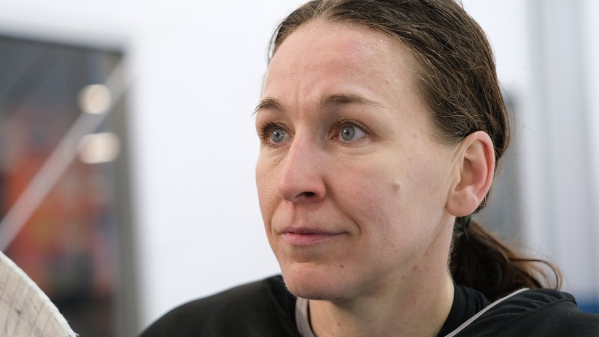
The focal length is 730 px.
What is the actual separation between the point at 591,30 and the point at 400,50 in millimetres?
3695

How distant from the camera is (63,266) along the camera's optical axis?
8.61ft

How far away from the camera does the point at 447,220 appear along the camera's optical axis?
38.7 inches

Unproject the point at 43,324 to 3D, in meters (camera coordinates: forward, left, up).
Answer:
(0.84, 0.30, -0.18)

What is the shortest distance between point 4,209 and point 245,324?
1.65 m

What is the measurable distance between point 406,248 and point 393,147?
0.41ft

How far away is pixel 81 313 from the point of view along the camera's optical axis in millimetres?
2717

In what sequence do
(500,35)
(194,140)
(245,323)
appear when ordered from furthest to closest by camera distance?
(500,35) → (194,140) → (245,323)

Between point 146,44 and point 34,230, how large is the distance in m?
0.81

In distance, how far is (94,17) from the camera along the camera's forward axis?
8.52ft

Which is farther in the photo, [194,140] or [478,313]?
[194,140]

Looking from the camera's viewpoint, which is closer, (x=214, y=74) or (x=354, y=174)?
(x=354, y=174)

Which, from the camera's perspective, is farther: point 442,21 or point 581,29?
point 581,29

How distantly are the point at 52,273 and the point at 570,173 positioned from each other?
326 cm

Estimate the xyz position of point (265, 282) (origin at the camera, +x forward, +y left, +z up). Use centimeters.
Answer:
(116, 5, -18)

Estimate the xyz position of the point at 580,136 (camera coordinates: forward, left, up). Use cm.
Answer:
(450, -173, 20)

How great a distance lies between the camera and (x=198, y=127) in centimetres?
296

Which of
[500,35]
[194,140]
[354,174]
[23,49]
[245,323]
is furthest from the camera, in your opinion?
[500,35]

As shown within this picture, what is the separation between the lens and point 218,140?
304cm

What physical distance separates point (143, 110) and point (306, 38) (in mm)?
1934

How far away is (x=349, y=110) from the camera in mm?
874

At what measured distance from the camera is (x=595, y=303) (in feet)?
14.3

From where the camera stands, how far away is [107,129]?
274cm
